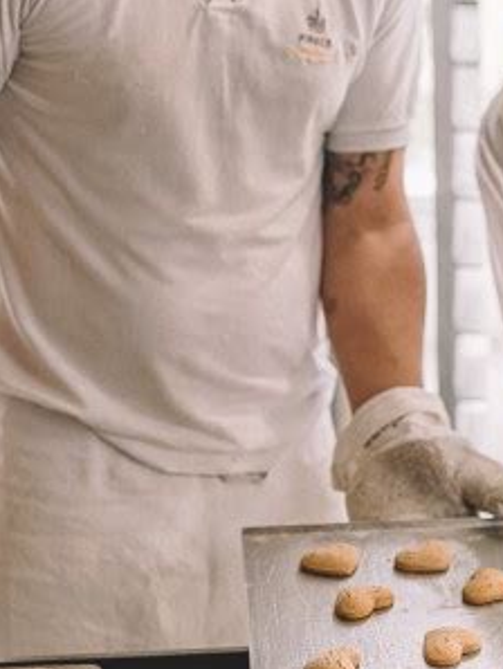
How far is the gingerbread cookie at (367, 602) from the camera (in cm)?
185.4
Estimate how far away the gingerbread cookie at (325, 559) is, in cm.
192.3
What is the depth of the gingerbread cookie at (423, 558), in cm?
195.5
